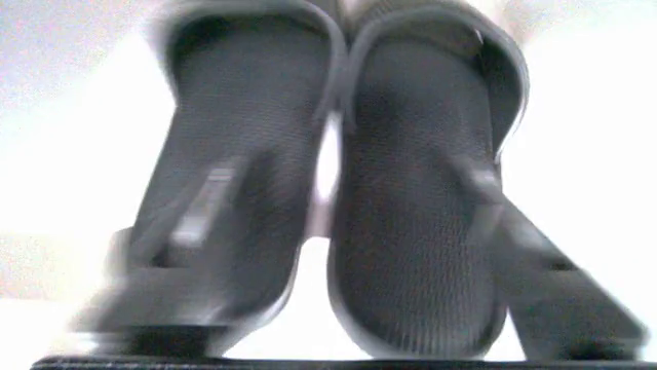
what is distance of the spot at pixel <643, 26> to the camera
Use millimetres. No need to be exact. 258 millimeters
